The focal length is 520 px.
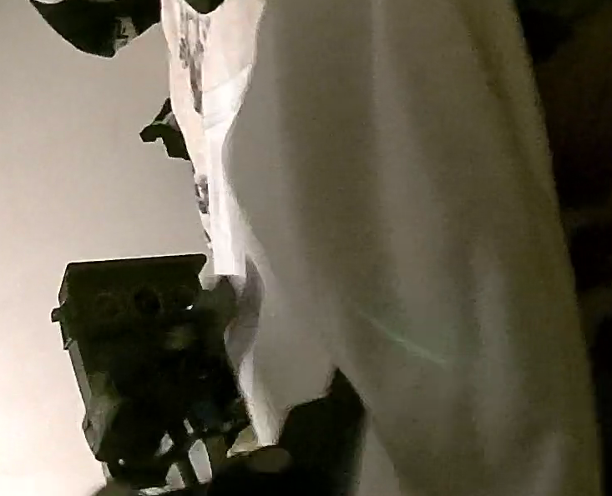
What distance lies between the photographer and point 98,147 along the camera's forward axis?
5.759 feet

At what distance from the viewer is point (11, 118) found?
5.437 feet

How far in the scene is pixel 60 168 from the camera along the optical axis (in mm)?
1724

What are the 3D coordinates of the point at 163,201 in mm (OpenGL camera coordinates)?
(-536, 165, -1840)

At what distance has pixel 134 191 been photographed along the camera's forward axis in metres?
1.807

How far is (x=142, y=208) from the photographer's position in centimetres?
182.1

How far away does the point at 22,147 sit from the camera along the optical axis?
1680 millimetres

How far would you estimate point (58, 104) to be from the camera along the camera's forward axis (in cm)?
170.2

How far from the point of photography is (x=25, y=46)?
1.637m

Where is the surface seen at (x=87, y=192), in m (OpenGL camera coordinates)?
(-0.819, 0.187, -1.757)

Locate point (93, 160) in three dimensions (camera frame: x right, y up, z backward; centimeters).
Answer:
(-80.1, 30.4, -175.3)

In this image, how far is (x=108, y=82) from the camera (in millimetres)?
1743
